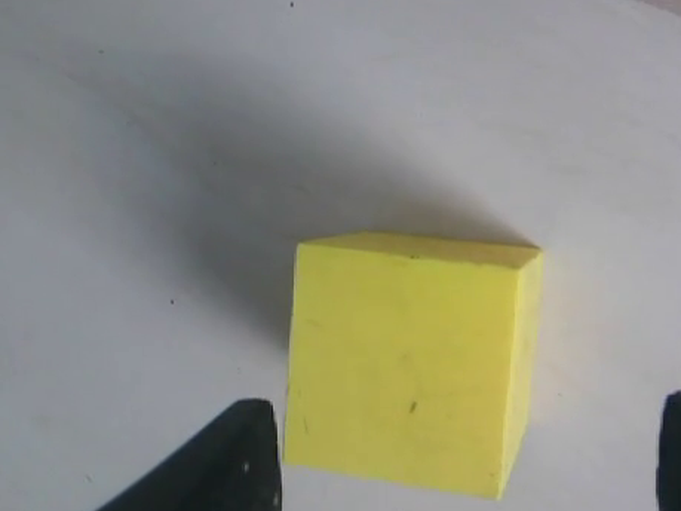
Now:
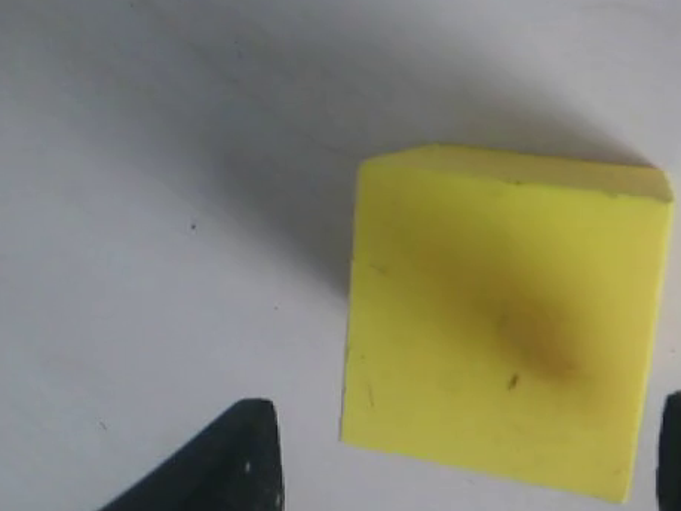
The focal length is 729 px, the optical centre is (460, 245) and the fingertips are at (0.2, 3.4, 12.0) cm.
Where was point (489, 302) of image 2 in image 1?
[394, 346]
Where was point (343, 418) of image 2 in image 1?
[284, 441]
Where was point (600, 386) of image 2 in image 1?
[476, 408]
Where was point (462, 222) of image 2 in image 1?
[373, 286]
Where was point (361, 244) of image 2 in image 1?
[298, 304]
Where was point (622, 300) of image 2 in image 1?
[488, 341]
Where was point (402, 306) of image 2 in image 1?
[329, 351]
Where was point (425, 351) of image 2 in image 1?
[346, 386]
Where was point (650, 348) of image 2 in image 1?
[510, 375]
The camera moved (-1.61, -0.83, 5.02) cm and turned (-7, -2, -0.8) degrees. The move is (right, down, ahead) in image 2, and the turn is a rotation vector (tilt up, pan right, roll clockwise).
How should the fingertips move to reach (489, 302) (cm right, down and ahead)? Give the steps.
In image 1: (394, 346)
Lens distortion: small
Corrected for the turn = (394, 346) rotated by (7, 2, 0.8) degrees = (419, 255)
Disparity in x = 419 - 489 = -70 px
Pixels from centre = 419 - 460 = -41 px
Depth = (focal length · move right - pixels from centre · move ahead) / disparity = (729 · (-1.61) - (-41) · 5.02) / (-70) = (-1173.69 - (-205.82)) / (-70) = -967.87 / (-70) = 13.8 cm
Right of the camera = (x - centre x) · depth / focal length = (489 - 460) · 13.8 / 729 = 0.5 cm
Down from the camera = (y - centre y) · depth / focal length = (302 - 245) · 13.8 / 729 = 1.1 cm
From the fingertips = (right, down, depth) - fingertips = (0.5, 1.1, 13.8) - (0.2, 3.4, 12.0) = (0.3, -2.3, 1.8) cm
If I closed now, would that point be between the fingertips? no
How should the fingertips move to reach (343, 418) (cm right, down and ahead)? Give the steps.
In image 1: (284, 441)
Lens distortion: small
Corrected for the turn = (284, 441) rotated by (7, 2, 0.8) degrees = (313, 345)
Disparity in y = 345 - 418 = -73 px
Pixels from centre = 345 - 245 = 100 px
Depth = (focal length · move down - pixels from centre · move ahead) / disparity = (729 · (-0.83) - 100 · 5.02) / (-73) = (-605.07 - 502) / (-73) = -1107.07 / (-73) = 15.2 cm
Right of the camera = (x - centre x) · depth / focal length = (343 - 460) · 15.2 / 729 = -2.4 cm
Down from the camera = (y - centre y) · depth / focal length = (418 - 245) · 15.2 / 729 = 3.6 cm
From the fingertips = (right, down, depth) - fingertips = (-2.4, 3.6, 15.2) - (0.2, 3.4, 12.0) = (-2.6, 0.2, 3.2) cm
If I closed now, would that point be between the fingertips? no
